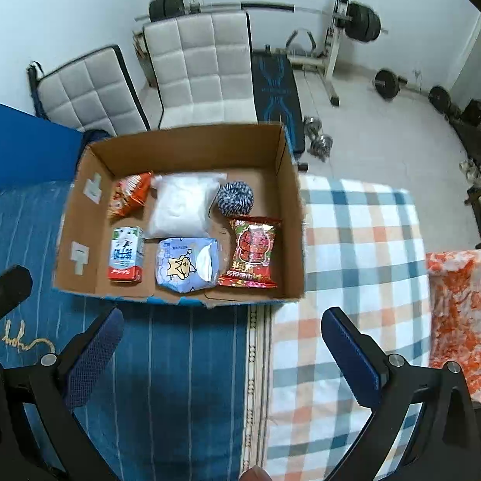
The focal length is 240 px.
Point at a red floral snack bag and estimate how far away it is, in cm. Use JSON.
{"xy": [254, 233], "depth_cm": 34.8}
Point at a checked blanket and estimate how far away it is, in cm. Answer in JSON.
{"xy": [364, 245], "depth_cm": 35.4}
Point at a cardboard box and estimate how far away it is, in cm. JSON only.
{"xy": [252, 152], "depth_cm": 37.8}
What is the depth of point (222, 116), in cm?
87.5
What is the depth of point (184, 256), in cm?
35.1
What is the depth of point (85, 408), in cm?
30.2
